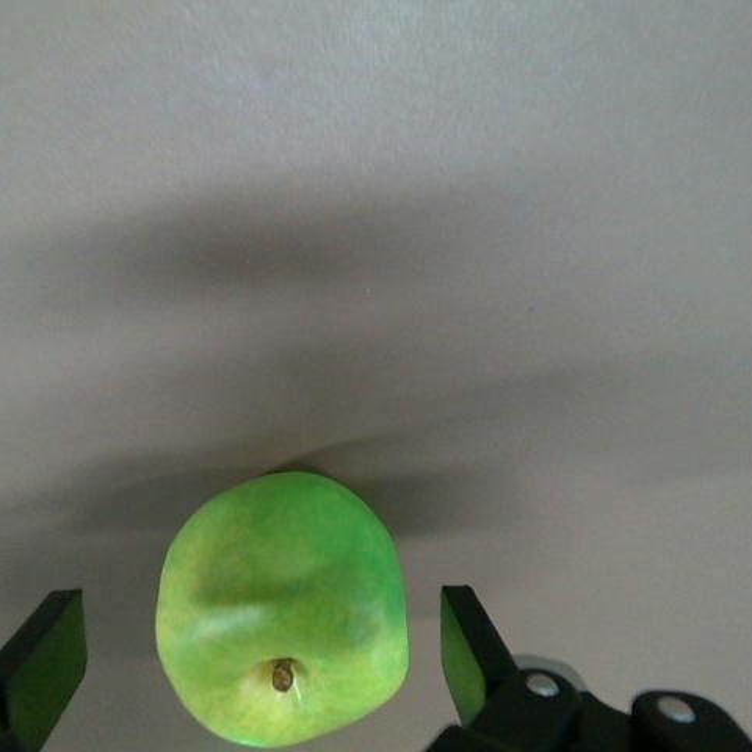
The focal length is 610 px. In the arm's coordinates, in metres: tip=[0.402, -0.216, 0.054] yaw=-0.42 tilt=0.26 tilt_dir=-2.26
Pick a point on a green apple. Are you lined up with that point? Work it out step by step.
Green apple: pixel (281, 608)
Going straight down, the gripper lands at: (263, 599)
Offset right in the picture ≈ 0.005 m
Offset up in the picture ≈ -0.002 m
Picture right, in the arm's axes = (cos(yaw), sin(yaw)) = (cos(-0.42), sin(-0.42)) = (0.913, -0.408)
Picture up, in the arm's axes = (-sin(yaw), cos(yaw)) = (0.408, 0.913)
Move = offset right × picture right + offset up × picture up = 0.005 × (0.913, -0.408) + (-0.002) × (0.408, 0.913) = (0.004, -0.004) m
Target = tip + move = (0.402, -0.216) + (0.004, -0.004) = (0.406, -0.220) m
Length of the move = √(0.004² + (-0.004)²) = 0.006 m
Lined up (within 0.02 m)? 0.006 < 0.02, so yes
